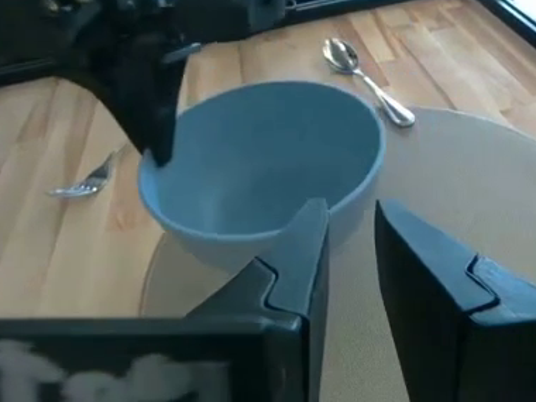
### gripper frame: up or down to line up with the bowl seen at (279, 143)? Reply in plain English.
In gripper coordinates, the vertical direction toward the bowl seen at (279, 143) is down.

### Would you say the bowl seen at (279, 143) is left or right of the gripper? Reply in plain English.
In this image, the bowl sits on the gripper's left.

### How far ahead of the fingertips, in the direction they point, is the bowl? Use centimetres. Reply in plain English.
The bowl lies ahead of the gripper tips, along the gripper axis, by 23.1 cm.

